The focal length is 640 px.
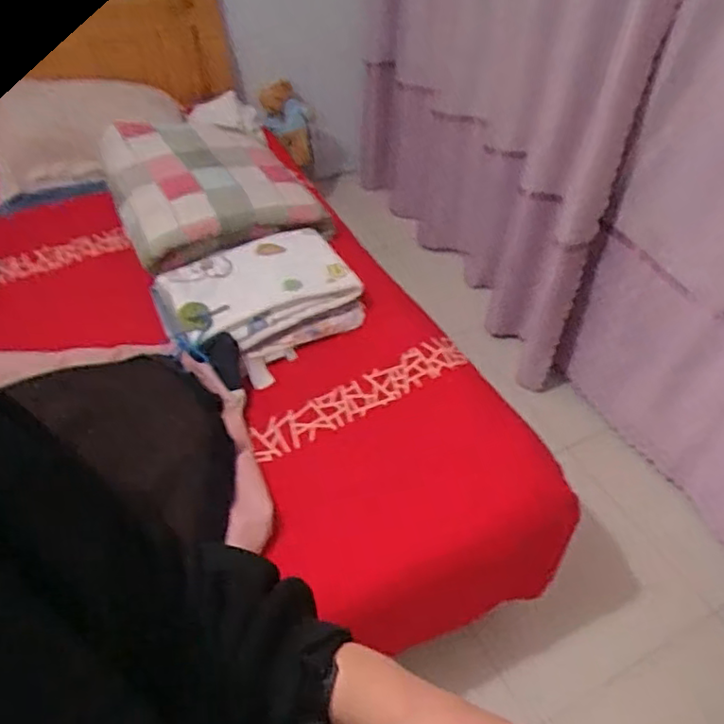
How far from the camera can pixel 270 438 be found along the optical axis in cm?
146.7

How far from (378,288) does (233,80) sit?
1.026 meters

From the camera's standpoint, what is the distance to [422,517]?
142.0 centimetres

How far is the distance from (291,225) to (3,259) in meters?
0.862

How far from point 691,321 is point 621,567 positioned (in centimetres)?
69.3

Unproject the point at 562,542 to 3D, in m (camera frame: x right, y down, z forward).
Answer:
(0.447, 0.401, 1.421)

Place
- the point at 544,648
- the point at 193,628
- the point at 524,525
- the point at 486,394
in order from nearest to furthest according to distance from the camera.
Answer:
the point at 193,628, the point at 524,525, the point at 486,394, the point at 544,648

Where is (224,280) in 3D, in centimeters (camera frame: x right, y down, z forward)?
(-34.4, -20.5, 159.6)

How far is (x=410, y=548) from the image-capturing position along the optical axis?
4.648 ft

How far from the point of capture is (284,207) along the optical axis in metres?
1.735

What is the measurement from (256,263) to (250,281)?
0.056 metres

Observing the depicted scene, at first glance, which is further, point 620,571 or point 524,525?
point 620,571

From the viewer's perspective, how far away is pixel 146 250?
177.7 centimetres

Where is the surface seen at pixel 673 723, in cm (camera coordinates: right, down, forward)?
(77.0, 89.4, 157.8)

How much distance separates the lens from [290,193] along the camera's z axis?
1.741m

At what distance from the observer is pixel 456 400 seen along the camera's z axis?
1.519m

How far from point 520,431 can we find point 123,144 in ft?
4.370

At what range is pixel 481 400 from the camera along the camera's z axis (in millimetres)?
1527

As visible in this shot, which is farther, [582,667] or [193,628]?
[582,667]

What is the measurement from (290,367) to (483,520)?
0.590m

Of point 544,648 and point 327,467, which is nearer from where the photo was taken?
point 327,467

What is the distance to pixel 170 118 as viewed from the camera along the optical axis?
183.7 cm

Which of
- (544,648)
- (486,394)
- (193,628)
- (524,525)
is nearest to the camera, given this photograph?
(193,628)
